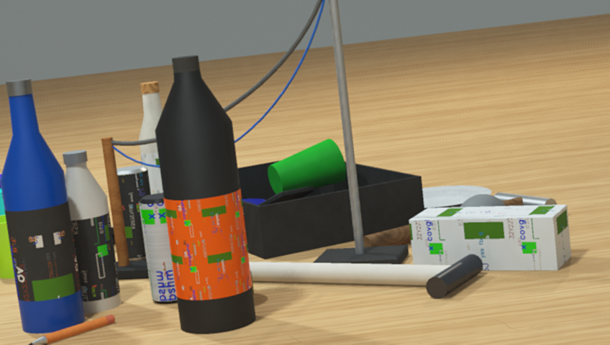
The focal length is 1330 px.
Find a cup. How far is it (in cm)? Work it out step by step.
Pixel: (308, 168)
Endpoints: (301, 151), (311, 185)
Apparent span = sqrt((311 - 301)^2 + (185 - 151)^2) = 35 px
Physical span ≈ 5.7 cm
Distance from the camera = focal length * physical span / apparent span = 1330 * 5.7 / 35 = 216.6 cm
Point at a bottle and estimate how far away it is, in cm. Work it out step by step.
Pixel: (203, 206)
Endpoints: (184, 56), (219, 332)
Apparent span = sqrt((219 - 184)^2 + (332 - 56)^2) = 278 px
Physical span ≈ 31.3 cm
Distance from the camera = focal length * physical span / apparent span = 1330 * 31.3 / 278 = 149.7 cm
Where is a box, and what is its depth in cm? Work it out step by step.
Pixel: (493, 236)
Endpoints: (411, 241), (569, 237)
Apparent span = sqrt((569 - 411)^2 + (241 - 237)^2) = 158 px
Physical span ≈ 19.6 cm
Distance from the camera = focal length * physical span / apparent span = 1330 * 19.6 / 158 = 165.0 cm
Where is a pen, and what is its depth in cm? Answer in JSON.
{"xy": [75, 330], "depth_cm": 156.0}
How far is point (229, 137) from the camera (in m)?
1.49
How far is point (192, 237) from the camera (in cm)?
148.8
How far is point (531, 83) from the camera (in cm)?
372.7
